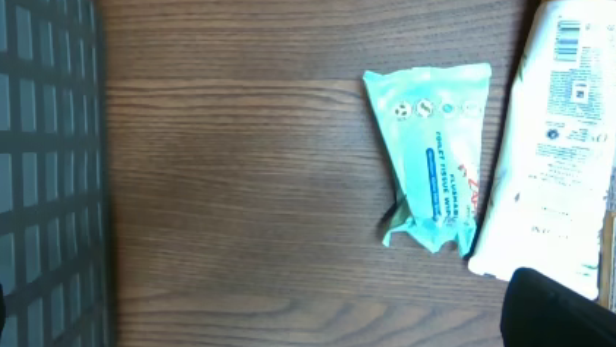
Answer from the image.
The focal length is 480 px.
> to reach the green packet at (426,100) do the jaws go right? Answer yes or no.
Yes
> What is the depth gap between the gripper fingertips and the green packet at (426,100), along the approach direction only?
Approximately 220 mm
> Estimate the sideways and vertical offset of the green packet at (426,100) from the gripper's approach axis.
Right: 121 mm / down: 51 mm
